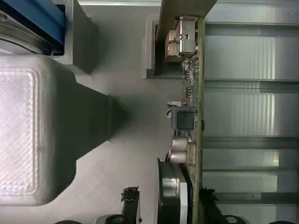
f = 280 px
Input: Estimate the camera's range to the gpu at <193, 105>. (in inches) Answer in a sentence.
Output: Seen from the camera, the gpu at <193, 105> lies at a depth of 4.6 in.
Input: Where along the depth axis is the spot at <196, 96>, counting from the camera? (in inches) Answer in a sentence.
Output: The picture puts the spot at <196, 96> at a depth of 4.4 in.
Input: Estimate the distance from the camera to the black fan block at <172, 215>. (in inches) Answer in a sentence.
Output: From the lens, the black fan block at <172, 215> is about 4.5 in away.
